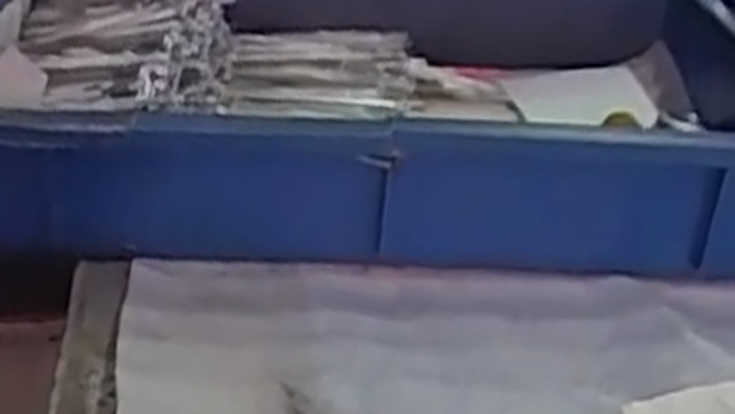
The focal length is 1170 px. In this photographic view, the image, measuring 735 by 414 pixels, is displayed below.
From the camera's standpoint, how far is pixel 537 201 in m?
0.528

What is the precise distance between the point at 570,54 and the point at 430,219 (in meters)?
0.304

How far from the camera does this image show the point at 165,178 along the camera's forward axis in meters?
0.499

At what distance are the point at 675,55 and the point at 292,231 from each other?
0.314 m

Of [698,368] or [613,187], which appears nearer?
[698,368]

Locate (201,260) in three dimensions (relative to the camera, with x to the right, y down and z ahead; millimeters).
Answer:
(-76, 24, 534)

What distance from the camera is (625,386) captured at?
1.538 ft

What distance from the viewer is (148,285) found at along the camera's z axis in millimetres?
519

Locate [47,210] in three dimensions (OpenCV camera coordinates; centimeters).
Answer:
(-14.0, 0.1, 50.3)

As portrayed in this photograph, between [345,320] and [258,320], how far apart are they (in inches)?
1.47

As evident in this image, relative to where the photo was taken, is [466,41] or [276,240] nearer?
[276,240]

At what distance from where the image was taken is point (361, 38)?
29.22 inches

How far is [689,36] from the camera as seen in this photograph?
72.4cm

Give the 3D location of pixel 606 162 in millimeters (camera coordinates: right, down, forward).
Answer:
(102, -19, 513)

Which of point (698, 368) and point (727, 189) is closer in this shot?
point (698, 368)

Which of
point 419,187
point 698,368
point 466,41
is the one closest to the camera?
point 698,368

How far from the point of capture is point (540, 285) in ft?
1.777

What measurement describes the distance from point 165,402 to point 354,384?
7.6cm

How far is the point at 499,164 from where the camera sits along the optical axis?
520 millimetres

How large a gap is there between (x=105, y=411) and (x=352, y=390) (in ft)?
0.316

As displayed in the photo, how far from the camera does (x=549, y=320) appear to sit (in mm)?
519

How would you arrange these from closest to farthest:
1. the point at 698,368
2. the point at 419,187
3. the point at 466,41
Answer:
1. the point at 698,368
2. the point at 419,187
3. the point at 466,41

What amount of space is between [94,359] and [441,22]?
0.376 m
